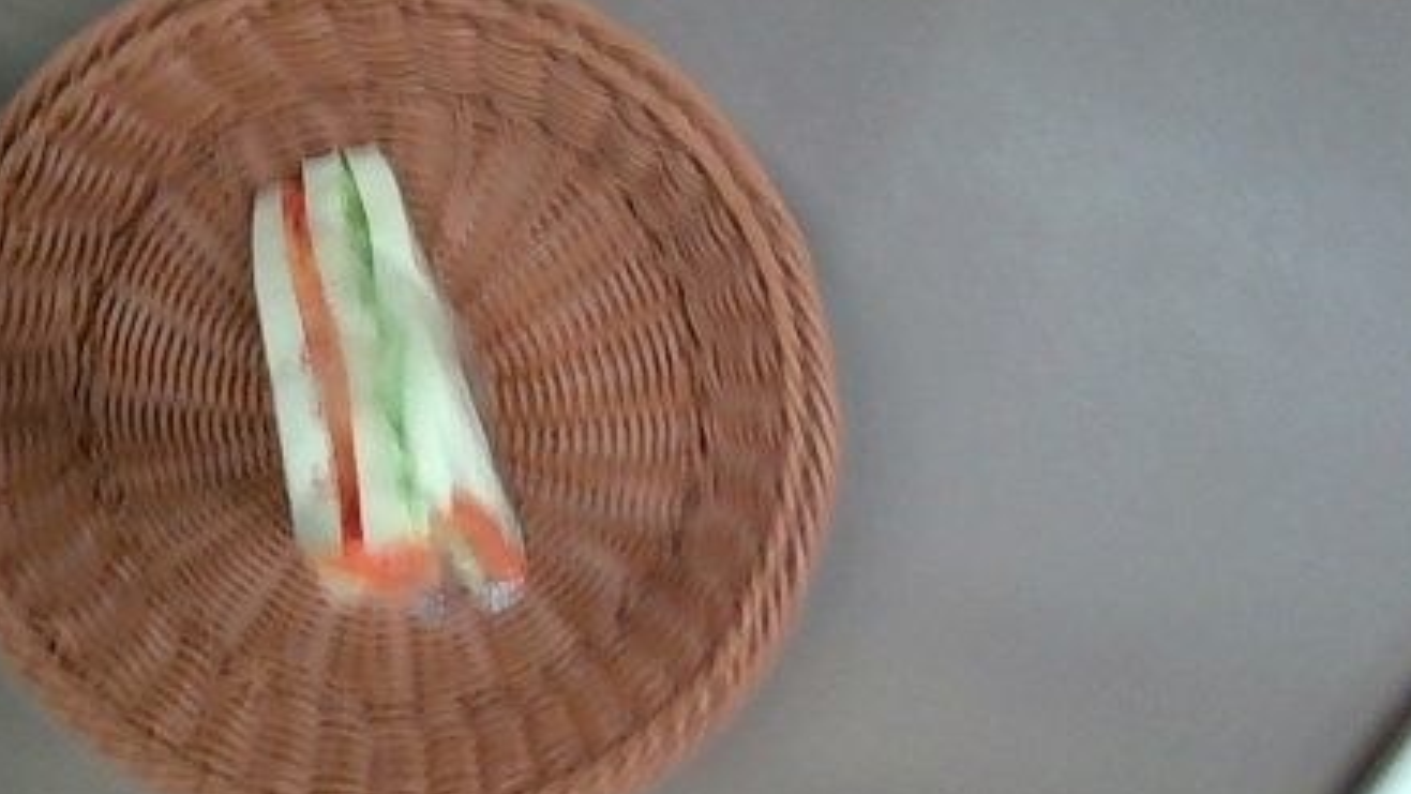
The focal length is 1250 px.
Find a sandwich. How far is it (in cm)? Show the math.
Position in the image: (374, 387)
Edge pixels: (277, 424), (460, 364)
Apparent span = sqrt((460 - 277)^2 + (424 - 364)^2) = 193 px
Actual span: about 5.4 cm
Depth = focal length * actual span / apparent span = 1250 * 5.4 / 193 = 35.0 cm
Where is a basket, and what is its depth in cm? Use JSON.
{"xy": [49, 509], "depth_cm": 42.9}
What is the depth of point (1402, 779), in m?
0.467
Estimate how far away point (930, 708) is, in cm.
47.0
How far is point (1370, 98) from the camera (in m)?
0.406
